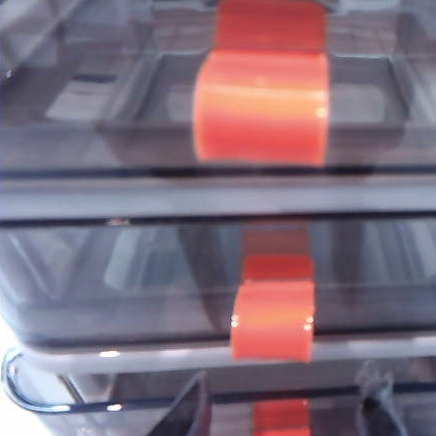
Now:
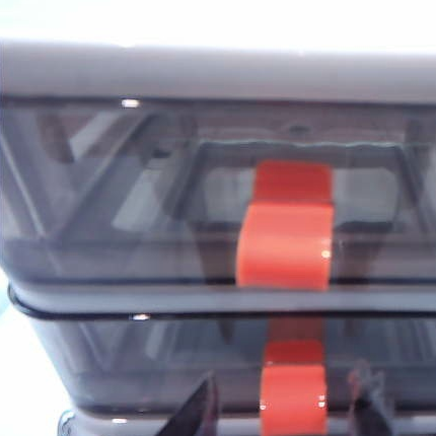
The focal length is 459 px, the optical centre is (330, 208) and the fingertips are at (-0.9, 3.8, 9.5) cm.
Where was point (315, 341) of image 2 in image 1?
[301, 255]
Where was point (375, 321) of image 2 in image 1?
[373, 226]
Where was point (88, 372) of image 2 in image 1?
[32, 302]
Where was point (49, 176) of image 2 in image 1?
out of view
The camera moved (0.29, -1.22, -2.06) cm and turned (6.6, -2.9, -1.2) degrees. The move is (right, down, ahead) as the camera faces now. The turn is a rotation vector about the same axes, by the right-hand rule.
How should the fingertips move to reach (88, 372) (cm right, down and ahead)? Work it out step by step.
Match in image 1: (32, 302)
Lens distortion: small
Corrected for the turn = (32, 302) rotated by (-6.6, 2.9, 1.2) degrees = (53, 349)
Shift in x = 53 - 88 = -35 px
Pixels from centre = 53 - 330 = -277 px
Depth = (focal length * move right - pixels from centre * move ahead) / shift = (459 * 0.29 - (-277) * (-2.06)) / (-35) = (133.11 - 570.62) / (-35) = -437.51 / (-35) = 12.5 cm
Right of the camera = (x - centre x) * depth / focal length = (88 - 330) * 12.5 / 459 = -6.6 cm
Down from the camera = (y - centre y) * depth / focal length = (372 - 208) * 12.5 / 459 = 4.5 cm
From the fingertips = (right, down, depth) - fingertips = (-6.6, 4.5, 12.5) - (-0.9, 3.8, 9.5) = (-5.7, 0.7, 3.0) cm
Would the fingertips close on that exact spot? no
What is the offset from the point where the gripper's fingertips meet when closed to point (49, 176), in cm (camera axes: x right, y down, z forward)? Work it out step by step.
Match in image 1: out of view, so can't triangulate
Depth by eye ≈ 9.5 cm
Right of the camera = (x - centre x) * depth / focal length = (49 - 330) * 9.5 / 459 = -5.8 cm
Down from the camera = (y - centre y) * depth / focal length = (176 - 208) * 9.5 / 459 = -0.7 cm
From the fingertips = (right, down, depth) - fingertips = (-5.8, -0.7, 9.5) - (-0.9, 3.8, 9.5) = (-4.9, -4.5, 0.0) cm
Would the fingertips close on that exact spot? no
